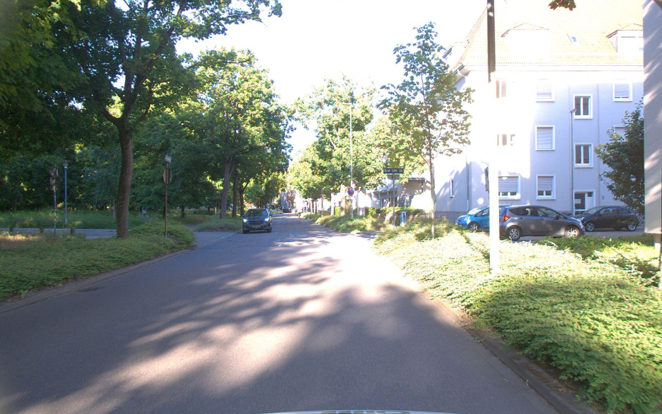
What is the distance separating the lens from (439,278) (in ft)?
31.5

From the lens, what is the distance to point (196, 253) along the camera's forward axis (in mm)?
19845

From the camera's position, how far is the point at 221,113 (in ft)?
143

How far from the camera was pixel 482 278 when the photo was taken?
23.9 ft

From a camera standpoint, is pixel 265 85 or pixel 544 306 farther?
pixel 265 85

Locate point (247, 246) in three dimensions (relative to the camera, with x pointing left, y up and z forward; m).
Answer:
(3.64, -1.65, 22.78)

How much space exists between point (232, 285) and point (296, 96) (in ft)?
139

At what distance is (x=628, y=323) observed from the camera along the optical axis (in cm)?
442

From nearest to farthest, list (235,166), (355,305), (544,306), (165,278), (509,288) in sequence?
(544,306) → (509,288) → (355,305) → (165,278) → (235,166)

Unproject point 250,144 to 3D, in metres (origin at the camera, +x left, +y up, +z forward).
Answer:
(6.68, 4.39, 43.50)

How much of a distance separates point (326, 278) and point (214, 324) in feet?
16.2

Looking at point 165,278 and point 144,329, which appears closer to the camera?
point 144,329

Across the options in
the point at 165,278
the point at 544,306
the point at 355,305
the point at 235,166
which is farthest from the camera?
the point at 235,166

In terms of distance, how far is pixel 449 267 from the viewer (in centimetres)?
1003

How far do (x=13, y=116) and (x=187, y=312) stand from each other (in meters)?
16.8

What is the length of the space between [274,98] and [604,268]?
39.5 metres

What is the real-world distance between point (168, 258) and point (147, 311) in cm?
956

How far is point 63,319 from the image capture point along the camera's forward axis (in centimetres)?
814

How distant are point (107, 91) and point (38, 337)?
13070 mm

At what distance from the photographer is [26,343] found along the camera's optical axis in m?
6.62

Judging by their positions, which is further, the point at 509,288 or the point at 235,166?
the point at 235,166

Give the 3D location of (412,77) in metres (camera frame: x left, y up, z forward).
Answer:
(-2.27, 3.57, 16.50)

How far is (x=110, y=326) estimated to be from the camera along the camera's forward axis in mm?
7558
